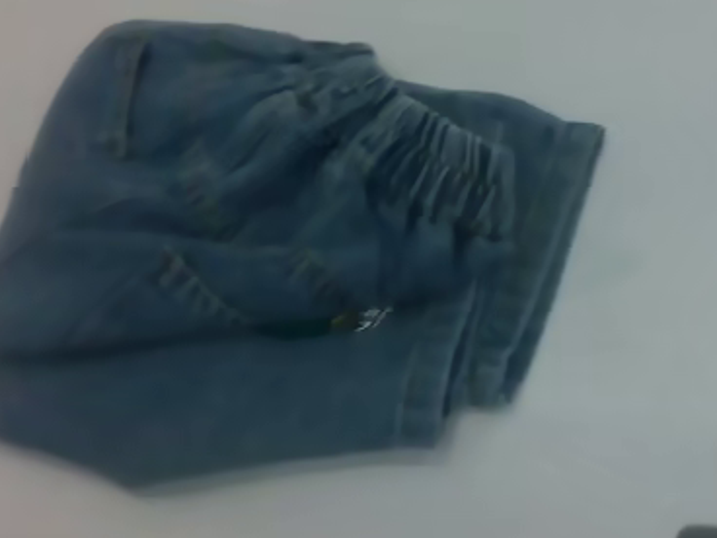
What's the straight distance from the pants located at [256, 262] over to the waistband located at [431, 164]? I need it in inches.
Roughly 3.5 inches.

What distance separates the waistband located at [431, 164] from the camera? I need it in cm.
It's 52.7 centimetres away.

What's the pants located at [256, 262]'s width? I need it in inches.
Around 10.1 inches across.

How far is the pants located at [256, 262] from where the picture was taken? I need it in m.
0.502 metres from the camera.

